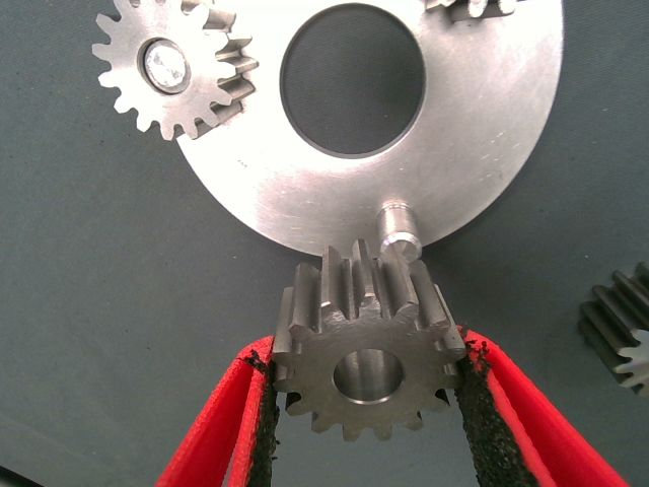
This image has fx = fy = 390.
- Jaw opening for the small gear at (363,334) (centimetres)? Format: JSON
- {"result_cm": 3.8}
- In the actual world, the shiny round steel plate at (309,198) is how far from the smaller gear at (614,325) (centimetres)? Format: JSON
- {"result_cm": 14.0}
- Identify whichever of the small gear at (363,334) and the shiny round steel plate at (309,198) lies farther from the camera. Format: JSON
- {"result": "shiny round steel plate"}
